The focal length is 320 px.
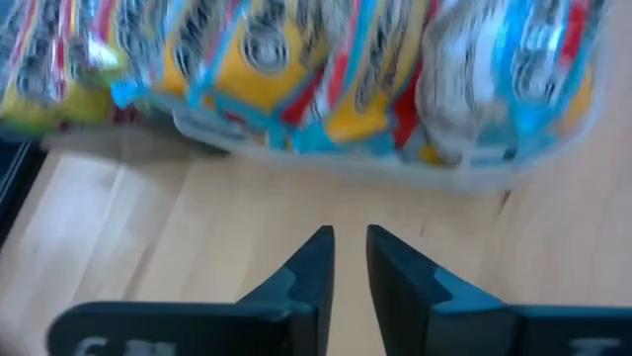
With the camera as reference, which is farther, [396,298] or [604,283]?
[604,283]

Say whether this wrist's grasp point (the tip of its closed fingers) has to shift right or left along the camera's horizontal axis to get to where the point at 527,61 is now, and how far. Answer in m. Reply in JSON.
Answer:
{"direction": "right", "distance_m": 0.064}

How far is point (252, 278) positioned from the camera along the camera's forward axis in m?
0.222

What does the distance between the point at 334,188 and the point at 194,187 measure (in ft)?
0.421

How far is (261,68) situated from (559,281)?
0.558 feet

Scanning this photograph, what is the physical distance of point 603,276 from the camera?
0.144m

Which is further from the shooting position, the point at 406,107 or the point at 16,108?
the point at 16,108

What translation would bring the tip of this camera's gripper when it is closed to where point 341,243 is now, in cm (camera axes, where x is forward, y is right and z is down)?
(9.2, 0.4, 2.0)

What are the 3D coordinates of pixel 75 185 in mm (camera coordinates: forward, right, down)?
(348, -268, 4)

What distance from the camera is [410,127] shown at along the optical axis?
0.144 metres

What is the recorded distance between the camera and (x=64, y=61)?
0.194 meters

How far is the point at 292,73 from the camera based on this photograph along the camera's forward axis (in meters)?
0.141

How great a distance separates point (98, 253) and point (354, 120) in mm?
295

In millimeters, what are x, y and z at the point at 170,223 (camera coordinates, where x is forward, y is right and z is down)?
(270, -126, 36)

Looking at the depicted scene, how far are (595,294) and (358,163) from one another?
13.4 centimetres

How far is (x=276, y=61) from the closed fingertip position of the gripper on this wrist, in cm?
8.3

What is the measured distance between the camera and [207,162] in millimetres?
270

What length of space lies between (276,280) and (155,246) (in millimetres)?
244

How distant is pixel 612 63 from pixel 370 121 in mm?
135

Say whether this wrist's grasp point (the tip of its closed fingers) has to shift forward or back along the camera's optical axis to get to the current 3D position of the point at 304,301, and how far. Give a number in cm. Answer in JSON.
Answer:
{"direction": "back", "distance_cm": 5.1}

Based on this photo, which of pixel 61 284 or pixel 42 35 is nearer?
pixel 42 35

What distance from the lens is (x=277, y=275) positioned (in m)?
0.070

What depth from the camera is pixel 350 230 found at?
0.201m

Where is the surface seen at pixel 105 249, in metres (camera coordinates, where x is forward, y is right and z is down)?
(0.299, -0.202, 0.064)

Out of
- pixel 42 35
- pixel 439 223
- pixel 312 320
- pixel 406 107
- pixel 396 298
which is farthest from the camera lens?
pixel 42 35

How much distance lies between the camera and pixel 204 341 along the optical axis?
0.036 meters

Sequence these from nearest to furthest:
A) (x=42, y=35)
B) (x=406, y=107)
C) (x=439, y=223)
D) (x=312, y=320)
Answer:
1. (x=312, y=320)
2. (x=406, y=107)
3. (x=439, y=223)
4. (x=42, y=35)
